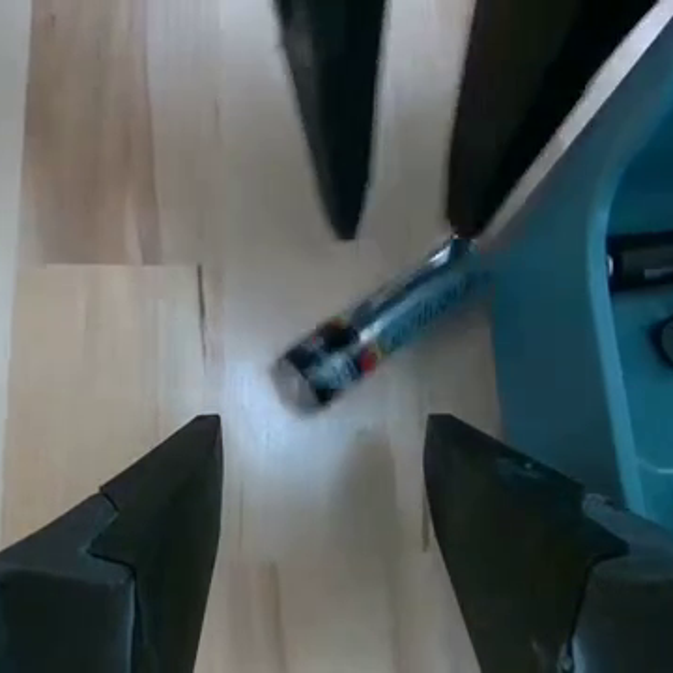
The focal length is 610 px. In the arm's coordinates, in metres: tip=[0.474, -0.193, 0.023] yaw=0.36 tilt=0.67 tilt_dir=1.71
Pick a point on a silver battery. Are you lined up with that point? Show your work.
Silver battery: pixel (378, 335)
Where the gripper would land if it went straight down: (297, 456)
Gap right in the picture ≈ 0.014 m
Gap up in the picture ≈ 0.024 m
Picture right, in the arm's axes = (cos(yaw), sin(yaw)) = (cos(0.36), sin(0.36)) = (0.936, 0.352)
Picture up, in the arm's axes = (-sin(yaw), cos(yaw)) = (-0.352, 0.936)
Move = gap right × picture right + gap up × picture up = 0.014 × (0.936, 0.352) + 0.024 × (-0.352, 0.936) = (0.005, 0.027) m
New position = tip + move = (0.474, -0.193) + (0.005, 0.027) = (0.479, -0.166) m
Distance to move = √(0.005² + 0.027²) = 0.027 m
Lined up (within 0.02 m)? 0.027 ≥ 0.02, so no
